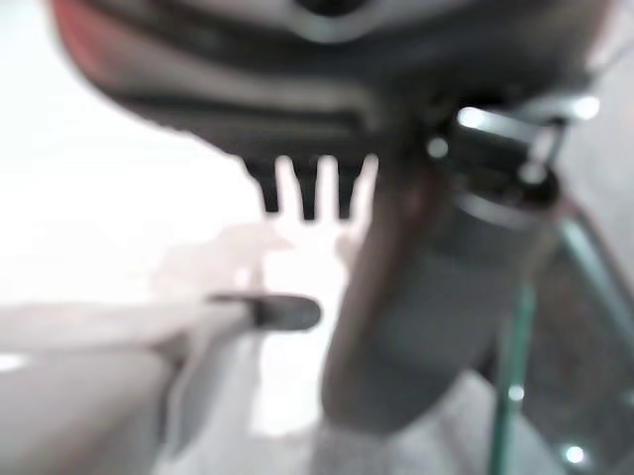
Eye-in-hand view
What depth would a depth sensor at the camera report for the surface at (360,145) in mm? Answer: 63 mm, roughly.
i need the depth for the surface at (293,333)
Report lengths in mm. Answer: That's 463 mm.
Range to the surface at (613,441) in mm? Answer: Its depth is about 137 mm.
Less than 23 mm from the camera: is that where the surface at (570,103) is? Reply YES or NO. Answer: NO.
